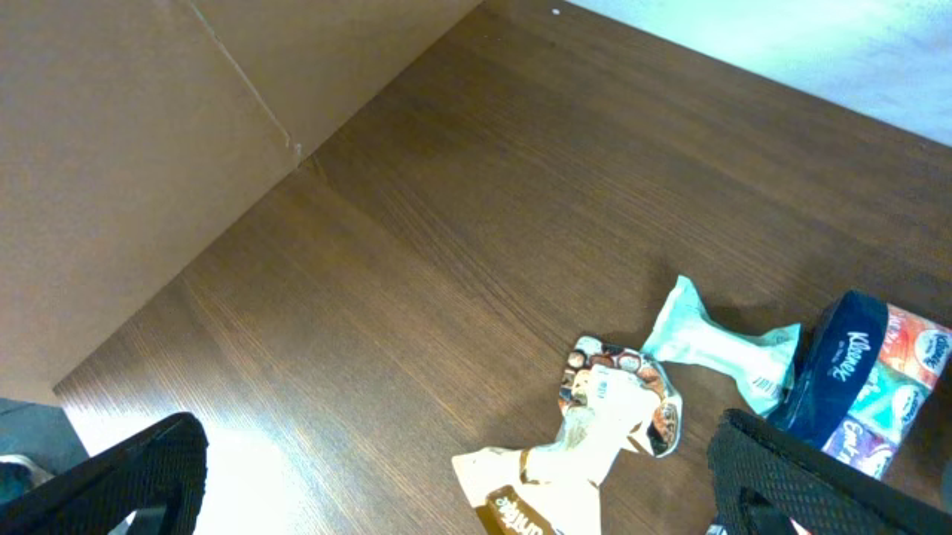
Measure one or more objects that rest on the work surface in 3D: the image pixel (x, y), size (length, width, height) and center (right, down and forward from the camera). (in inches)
1. crumpled candy wrapper: [683, 332]; [4.3, 2.9, 2.0]; [8.3, 2.6, 16.2] in

